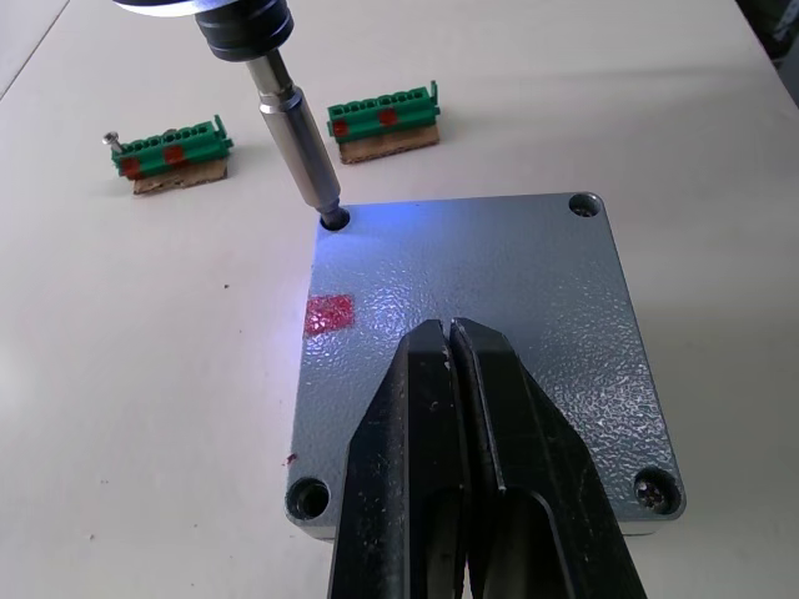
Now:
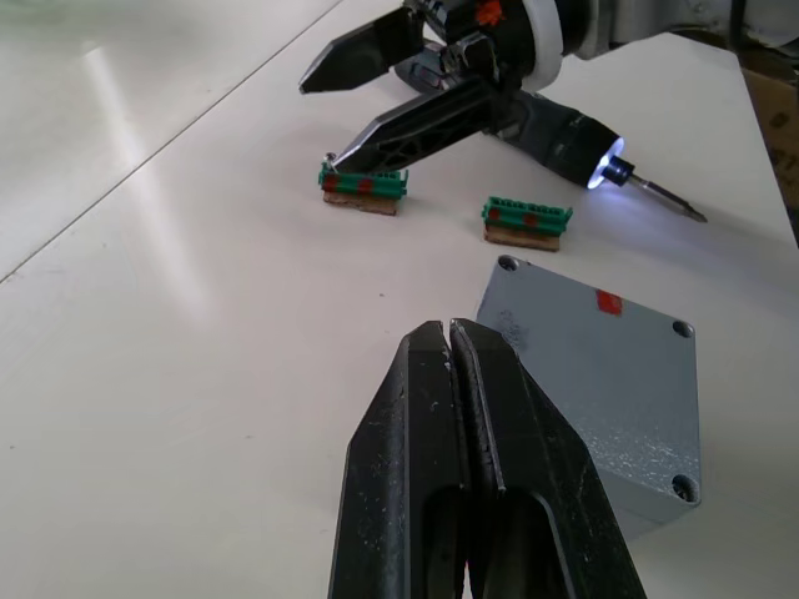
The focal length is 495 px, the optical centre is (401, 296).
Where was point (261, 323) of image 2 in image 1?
[80, 385]
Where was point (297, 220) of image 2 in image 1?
[104, 231]
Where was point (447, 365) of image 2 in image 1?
on the gripper
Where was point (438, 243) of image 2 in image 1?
[286, 192]
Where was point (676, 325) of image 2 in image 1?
[573, 202]
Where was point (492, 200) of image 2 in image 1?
[333, 111]
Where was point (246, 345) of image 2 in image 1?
[65, 421]
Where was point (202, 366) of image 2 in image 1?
[13, 472]
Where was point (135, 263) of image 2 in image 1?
out of view
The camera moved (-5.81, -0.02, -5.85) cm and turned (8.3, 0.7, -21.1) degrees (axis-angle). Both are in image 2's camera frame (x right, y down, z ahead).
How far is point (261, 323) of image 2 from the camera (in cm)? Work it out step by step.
Match in image 1: (80, 385)
Lens distortion: small
With the camera's turn undone = (80, 385) rotated by (-8.3, -0.7, 21.1) degrees = (41, 332)
Shift in x = 41 − 261 = -220 px
Pixels from centre = 41 − 401 = -360 px
Depth = (focal length × move right − pixels from centre × move ahead) / shift = (495 × (-5.81) − (-360) × (-5.85)) / (-220) = (-2875.95 − 2106) / (-220) = -4981.95 / (-220) = 22.6 cm
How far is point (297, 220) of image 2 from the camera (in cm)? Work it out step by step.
Match in image 1: (104, 231)
Lens distortion: small
With the camera's turn undone = (104, 231) rotated by (-8.3, -0.7, 21.1) degrees = (133, 200)
Shift in x = 133 − 297 = -164 px
Pixels from centre = 133 − 401 = -268 px
Depth = (focal length × move right − pixels from centre × move ahead) / shift = (495 × (-5.81) − (-268) × (-5.85)) / (-164) = (-2875.95 − 1567.8) / (-164) = -4443.75 / (-164) = 27.1 cm
